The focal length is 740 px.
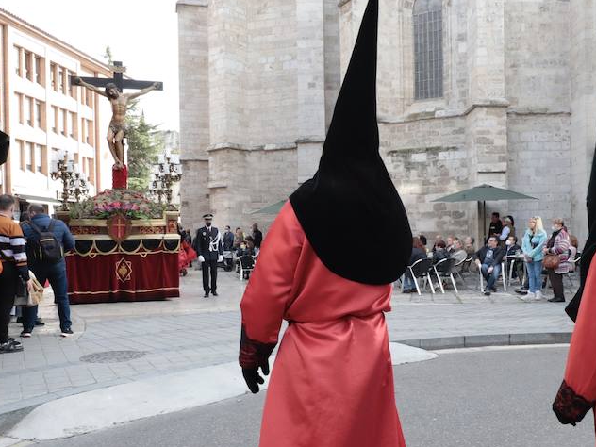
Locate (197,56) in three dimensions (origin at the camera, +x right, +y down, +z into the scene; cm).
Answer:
(-441, -736, 3325)

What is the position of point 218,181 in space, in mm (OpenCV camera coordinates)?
(-3176, -1655, 29906)

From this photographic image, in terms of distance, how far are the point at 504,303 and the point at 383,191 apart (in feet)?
40.8

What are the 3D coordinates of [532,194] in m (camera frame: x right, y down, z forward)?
(7.45, -0.90, 23.32)

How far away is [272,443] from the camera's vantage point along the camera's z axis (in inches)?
108

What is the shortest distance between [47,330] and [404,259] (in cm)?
904

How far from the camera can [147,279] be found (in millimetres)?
15484

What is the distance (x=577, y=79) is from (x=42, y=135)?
3804cm

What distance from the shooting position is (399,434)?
290 cm

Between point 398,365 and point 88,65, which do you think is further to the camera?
point 88,65

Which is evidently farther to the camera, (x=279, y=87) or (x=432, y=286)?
(x=279, y=87)

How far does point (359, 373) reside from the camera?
2752 mm

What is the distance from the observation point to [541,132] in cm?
2325

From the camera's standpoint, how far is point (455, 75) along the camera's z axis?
23.9 m

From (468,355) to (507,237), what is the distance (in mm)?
9506

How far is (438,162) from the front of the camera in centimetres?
2388

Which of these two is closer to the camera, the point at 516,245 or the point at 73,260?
the point at 73,260

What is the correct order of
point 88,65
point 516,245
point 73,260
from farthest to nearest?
point 88,65, point 516,245, point 73,260

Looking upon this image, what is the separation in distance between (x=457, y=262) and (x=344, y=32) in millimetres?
11432

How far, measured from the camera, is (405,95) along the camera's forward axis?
25.1 m

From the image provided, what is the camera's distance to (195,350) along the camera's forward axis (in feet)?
29.4

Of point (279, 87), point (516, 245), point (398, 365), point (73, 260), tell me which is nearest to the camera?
point (398, 365)

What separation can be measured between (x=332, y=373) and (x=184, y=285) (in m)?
18.5
